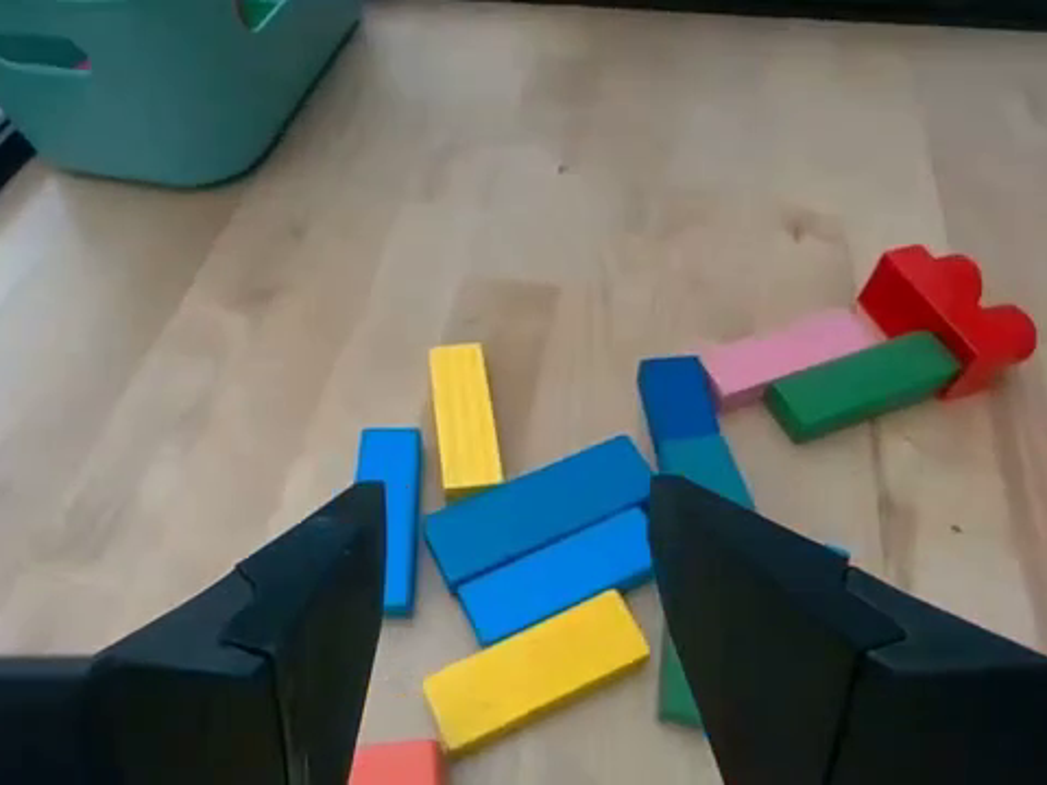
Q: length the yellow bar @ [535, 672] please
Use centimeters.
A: Around 7.3 cm
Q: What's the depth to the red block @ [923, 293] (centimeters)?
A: Around 29.4 cm
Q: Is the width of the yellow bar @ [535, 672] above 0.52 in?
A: Yes
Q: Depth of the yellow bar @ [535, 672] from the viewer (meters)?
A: Around 0.232 m
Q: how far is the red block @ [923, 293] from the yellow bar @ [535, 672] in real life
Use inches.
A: Around 8.9 in
